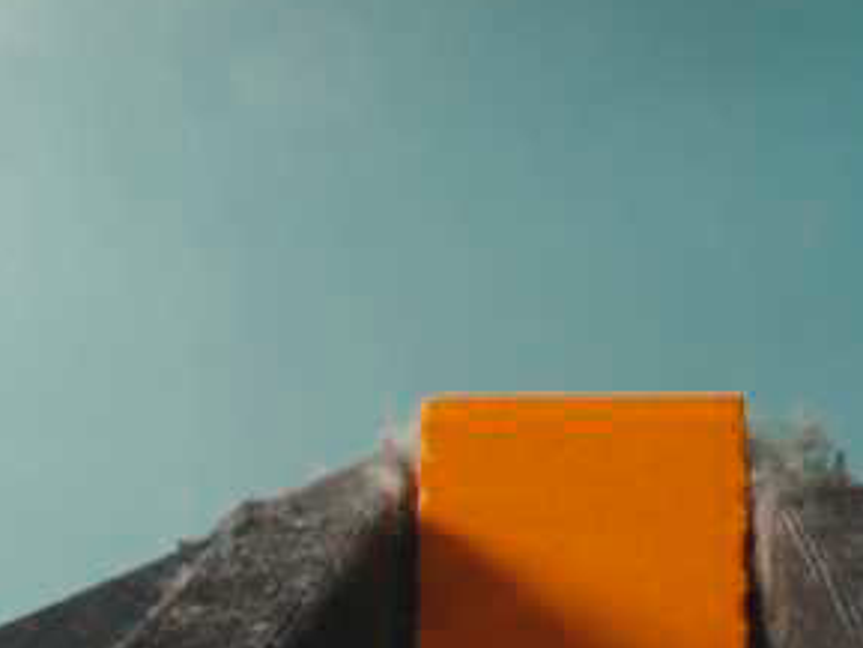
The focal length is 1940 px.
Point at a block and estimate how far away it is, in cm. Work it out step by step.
Location: (580, 556)
Edge pixels: (419, 555), (748, 555)
Span in pixels = 748 − 419 = 329 px
Actual span ≈ 2.3 cm
Distance = focal length × actual span ÷ span in pixels = 1940 × 2.3 ÷ 329 = 13.6 cm
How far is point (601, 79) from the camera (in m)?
0.361
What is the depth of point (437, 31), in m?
0.364
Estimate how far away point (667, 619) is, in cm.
13.6
